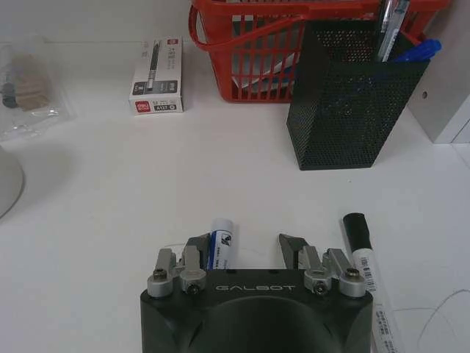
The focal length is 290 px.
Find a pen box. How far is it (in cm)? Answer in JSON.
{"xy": [349, 99], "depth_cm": 21.5}
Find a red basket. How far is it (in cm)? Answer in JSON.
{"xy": [253, 37], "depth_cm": 25.4}
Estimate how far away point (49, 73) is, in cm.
37.9
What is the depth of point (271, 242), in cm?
23.0
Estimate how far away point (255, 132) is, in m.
0.31
